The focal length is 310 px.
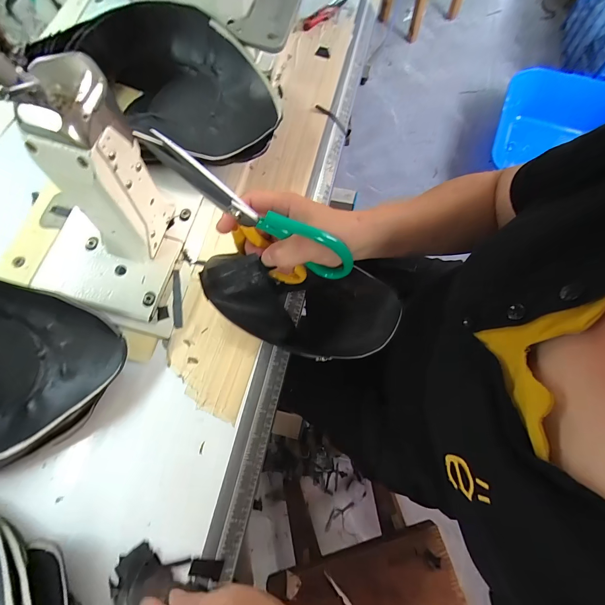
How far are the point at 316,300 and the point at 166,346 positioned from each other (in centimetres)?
18.8

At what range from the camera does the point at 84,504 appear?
0.983ft

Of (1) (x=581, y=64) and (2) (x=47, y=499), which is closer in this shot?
(2) (x=47, y=499)

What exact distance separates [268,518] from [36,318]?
0.909m

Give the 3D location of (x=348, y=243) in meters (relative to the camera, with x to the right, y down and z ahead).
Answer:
(0.042, -0.054, 0.288)

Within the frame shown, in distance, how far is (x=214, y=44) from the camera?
365mm

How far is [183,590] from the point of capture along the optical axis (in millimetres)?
263

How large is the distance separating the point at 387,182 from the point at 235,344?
1.314 meters

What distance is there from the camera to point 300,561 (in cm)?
60.7

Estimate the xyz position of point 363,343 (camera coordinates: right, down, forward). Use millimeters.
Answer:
(74, 49, 378)

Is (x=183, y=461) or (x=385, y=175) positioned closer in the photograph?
(x=183, y=461)

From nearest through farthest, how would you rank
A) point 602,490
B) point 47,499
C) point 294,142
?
point 602,490 < point 47,499 < point 294,142

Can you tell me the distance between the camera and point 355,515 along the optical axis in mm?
926

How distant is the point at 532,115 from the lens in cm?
125.9

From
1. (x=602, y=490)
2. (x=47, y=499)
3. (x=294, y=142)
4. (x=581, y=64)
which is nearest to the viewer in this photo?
(x=602, y=490)

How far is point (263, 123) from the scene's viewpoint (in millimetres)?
354

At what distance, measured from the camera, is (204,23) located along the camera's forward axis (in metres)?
0.352

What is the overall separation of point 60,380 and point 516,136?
165.9cm

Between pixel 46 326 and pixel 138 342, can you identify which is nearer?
pixel 46 326

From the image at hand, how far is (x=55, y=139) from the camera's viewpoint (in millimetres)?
220

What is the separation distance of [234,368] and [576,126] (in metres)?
1.837

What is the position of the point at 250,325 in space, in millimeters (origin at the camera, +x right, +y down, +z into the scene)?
(-55, 24, 330)
